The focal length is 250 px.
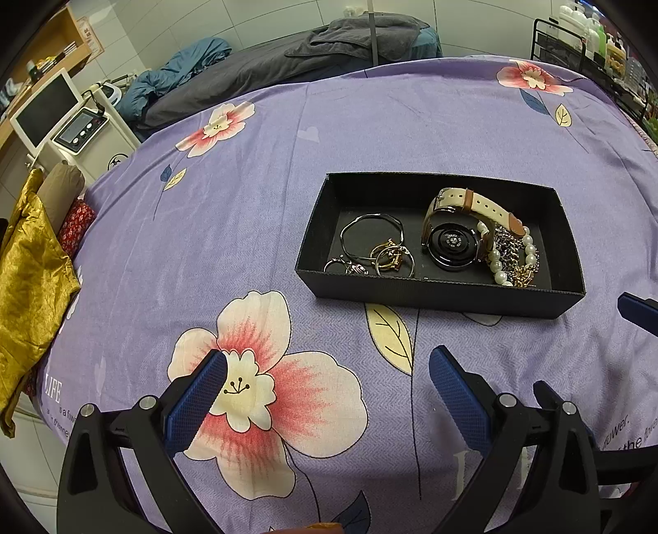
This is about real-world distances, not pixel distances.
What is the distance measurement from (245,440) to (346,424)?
74 millimetres

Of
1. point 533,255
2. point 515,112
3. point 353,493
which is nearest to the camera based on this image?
point 353,493

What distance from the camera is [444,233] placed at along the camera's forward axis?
180mm

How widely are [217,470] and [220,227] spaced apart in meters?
0.235

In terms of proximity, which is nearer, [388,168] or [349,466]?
[349,466]

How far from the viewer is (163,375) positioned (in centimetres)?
18.3

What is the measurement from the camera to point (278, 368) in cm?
16.9

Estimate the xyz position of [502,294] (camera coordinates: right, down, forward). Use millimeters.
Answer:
(103, 10, 123)

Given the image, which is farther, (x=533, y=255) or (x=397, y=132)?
(x=397, y=132)

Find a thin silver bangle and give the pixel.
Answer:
[369,235]

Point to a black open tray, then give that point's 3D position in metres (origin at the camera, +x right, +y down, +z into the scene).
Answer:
(436, 293), at (0.066, 0.011, 0.144)

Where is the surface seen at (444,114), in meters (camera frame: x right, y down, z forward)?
(0.152, -0.213, 0.256)

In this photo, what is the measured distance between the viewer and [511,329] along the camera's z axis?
13.9 cm

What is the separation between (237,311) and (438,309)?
0.158 meters

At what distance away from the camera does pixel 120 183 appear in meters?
0.403

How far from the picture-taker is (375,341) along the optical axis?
167mm

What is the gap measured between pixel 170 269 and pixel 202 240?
0.052 meters

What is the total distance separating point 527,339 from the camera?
0.131 meters

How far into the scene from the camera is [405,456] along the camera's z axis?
0.124 metres
